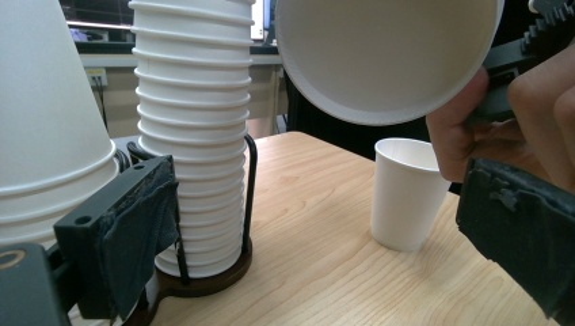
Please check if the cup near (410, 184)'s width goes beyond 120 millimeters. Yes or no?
No
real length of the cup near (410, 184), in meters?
Around 0.13 meters
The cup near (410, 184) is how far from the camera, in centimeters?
Around 29 centimeters
